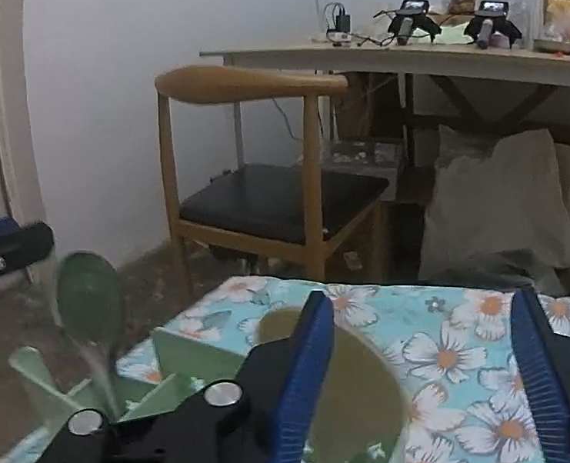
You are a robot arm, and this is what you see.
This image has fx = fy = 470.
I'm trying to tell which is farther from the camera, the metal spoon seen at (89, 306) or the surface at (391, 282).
the surface at (391, 282)

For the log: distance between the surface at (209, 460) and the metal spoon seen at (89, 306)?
~7.7 inches

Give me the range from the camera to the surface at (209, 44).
~72.4 inches

